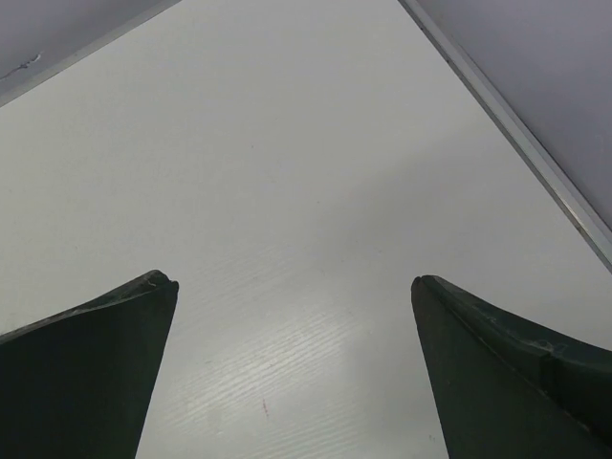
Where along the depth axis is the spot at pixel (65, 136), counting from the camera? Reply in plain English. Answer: In this image, the depth of the spot at pixel (65, 136) is roughly 49.7 cm.
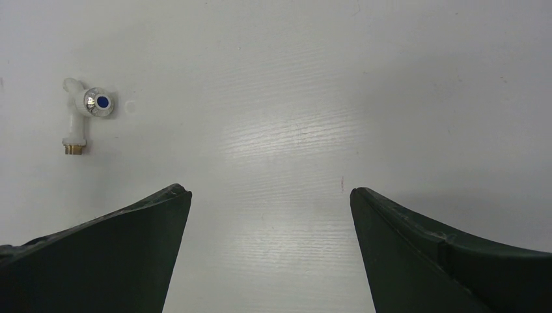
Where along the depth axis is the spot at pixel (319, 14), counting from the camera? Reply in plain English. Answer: In this image, the depth of the spot at pixel (319, 14) is roughly 29.7 cm.
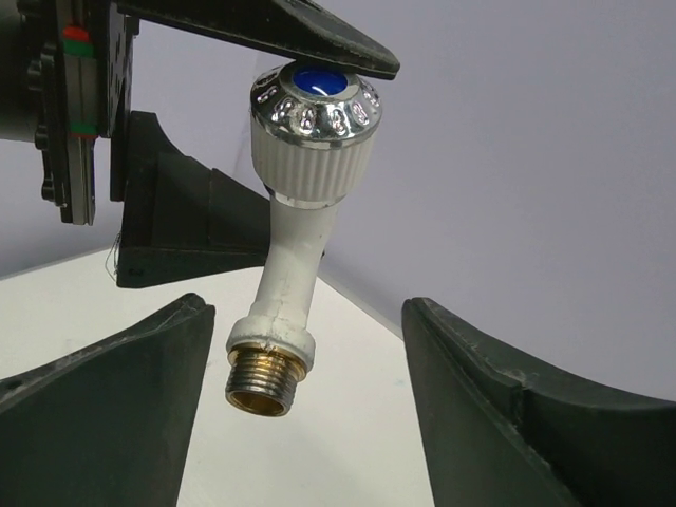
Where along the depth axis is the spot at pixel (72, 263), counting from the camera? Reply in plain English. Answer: In this image, the depth of the spot at pixel (72, 263) is roughly 62.6 cm.
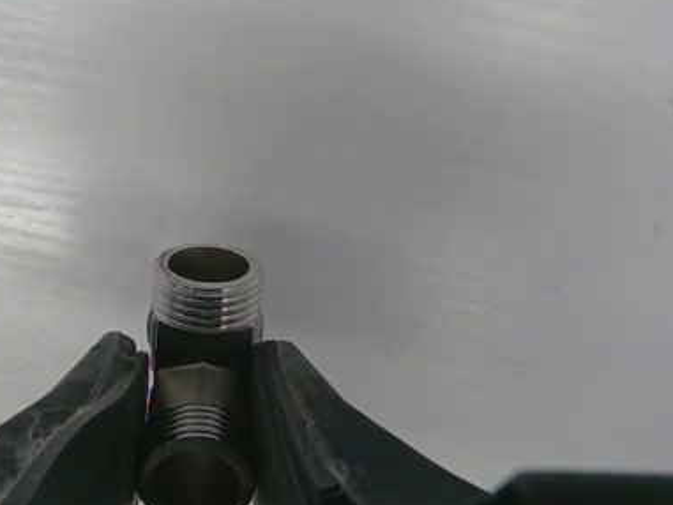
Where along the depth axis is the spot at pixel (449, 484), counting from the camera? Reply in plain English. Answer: In this image, the depth of the spot at pixel (449, 484) is roughly 8.1 cm.
